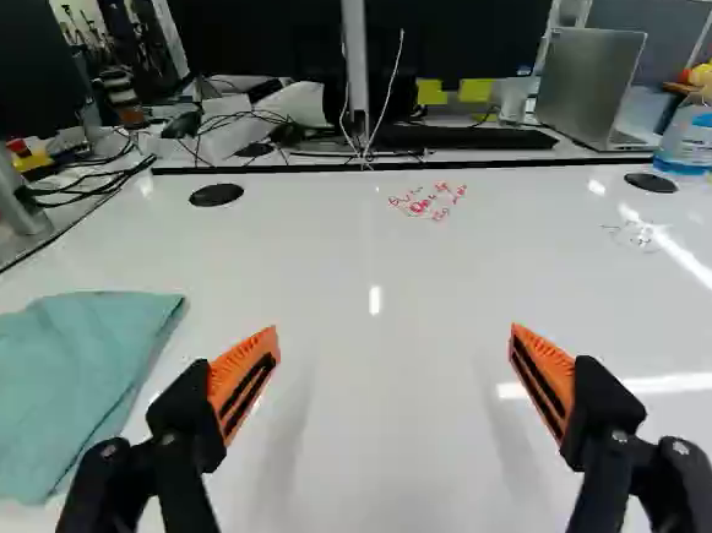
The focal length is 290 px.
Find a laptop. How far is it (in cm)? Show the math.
Position in the image: (591, 85)
Opposite edges: (595, 28), (595, 150)
Span in pixels = 150 − 28 = 122 px
Real span ≈ 25.7 cm
Depth = focal length × real span / span in pixels = 290 × 25.7 / 122 = 61.1 cm
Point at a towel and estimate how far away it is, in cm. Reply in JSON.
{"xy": [79, 375], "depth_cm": 23.2}
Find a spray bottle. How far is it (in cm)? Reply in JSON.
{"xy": [702, 119], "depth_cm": 54.2}
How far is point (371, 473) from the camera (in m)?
0.201
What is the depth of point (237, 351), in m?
0.148
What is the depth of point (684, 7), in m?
1.350
